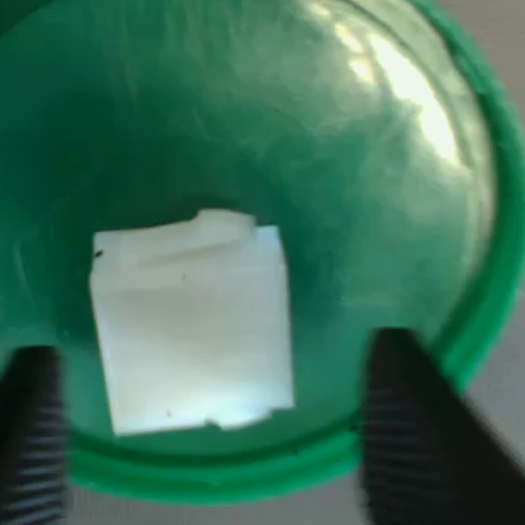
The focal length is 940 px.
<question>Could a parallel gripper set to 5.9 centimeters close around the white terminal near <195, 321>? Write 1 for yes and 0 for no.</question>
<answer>1</answer>
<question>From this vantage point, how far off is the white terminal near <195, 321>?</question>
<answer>12.6 centimeters</answer>
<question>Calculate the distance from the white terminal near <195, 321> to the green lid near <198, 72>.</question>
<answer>3.3 centimeters</answer>
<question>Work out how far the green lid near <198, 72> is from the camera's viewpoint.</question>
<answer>12.1 centimeters</answer>
